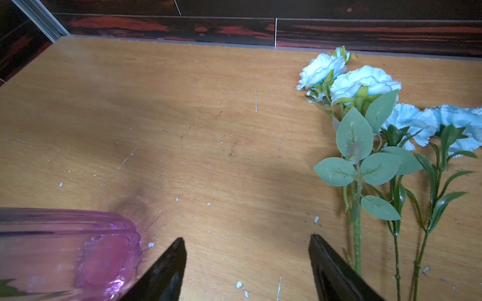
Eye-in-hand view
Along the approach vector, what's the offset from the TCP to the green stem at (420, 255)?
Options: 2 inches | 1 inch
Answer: 2 inches
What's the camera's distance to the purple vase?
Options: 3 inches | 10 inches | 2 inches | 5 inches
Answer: 5 inches
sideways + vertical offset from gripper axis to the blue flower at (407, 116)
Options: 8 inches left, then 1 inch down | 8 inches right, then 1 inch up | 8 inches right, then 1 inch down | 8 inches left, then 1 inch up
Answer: 8 inches right, then 1 inch up
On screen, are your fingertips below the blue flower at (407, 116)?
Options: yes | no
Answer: yes
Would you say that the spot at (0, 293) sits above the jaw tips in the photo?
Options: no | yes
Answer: no
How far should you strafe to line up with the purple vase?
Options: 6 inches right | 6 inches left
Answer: 6 inches left
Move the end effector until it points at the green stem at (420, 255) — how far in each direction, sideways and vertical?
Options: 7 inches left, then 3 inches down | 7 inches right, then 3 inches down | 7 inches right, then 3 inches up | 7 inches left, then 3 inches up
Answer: 7 inches right, then 3 inches down
